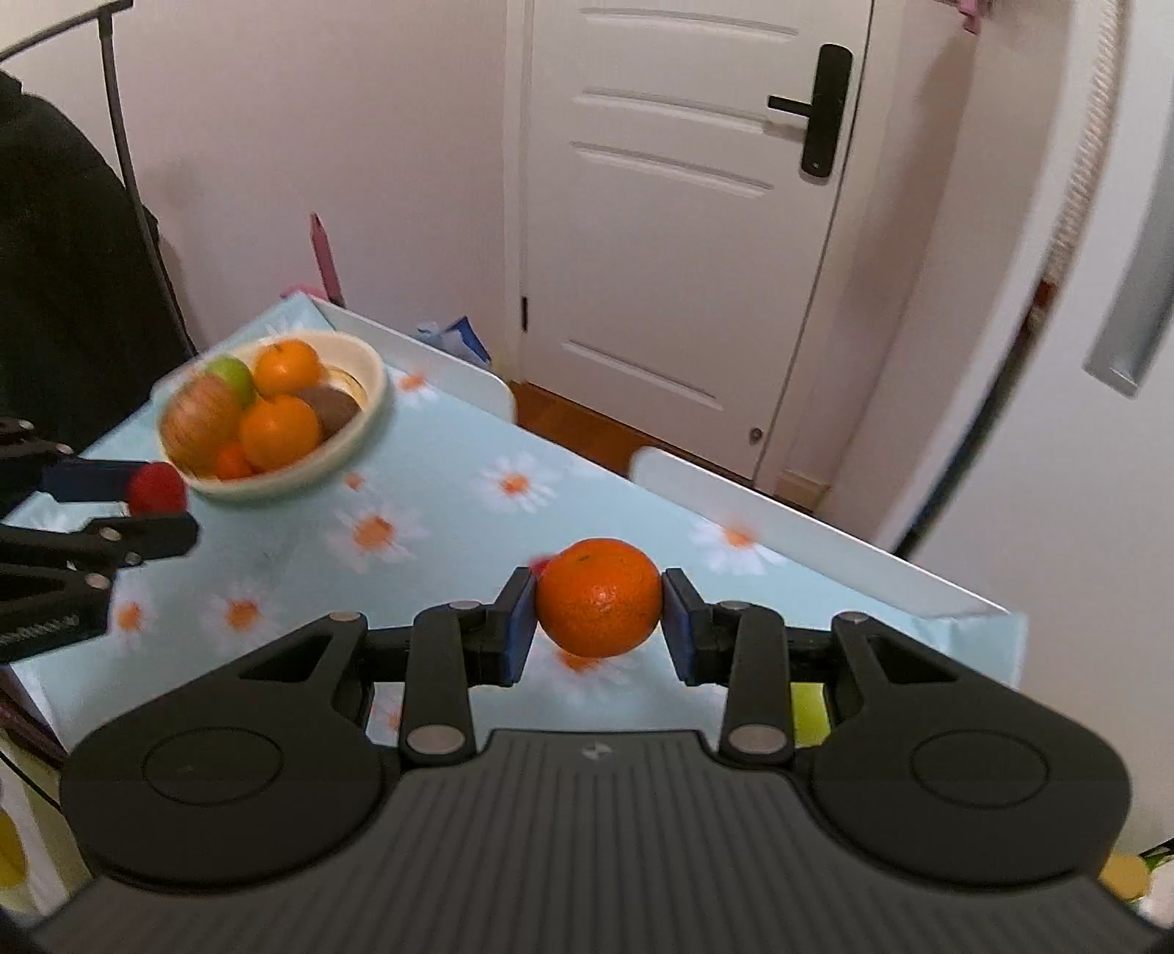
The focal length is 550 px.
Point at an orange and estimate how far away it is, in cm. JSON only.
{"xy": [596, 601], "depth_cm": 12.3}
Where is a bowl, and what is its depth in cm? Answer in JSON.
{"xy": [352, 362], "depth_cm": 44.7}
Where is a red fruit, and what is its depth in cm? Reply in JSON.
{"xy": [156, 488], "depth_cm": 16.5}
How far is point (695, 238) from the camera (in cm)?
116.5
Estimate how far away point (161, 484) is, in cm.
16.8
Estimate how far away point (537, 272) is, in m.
1.47
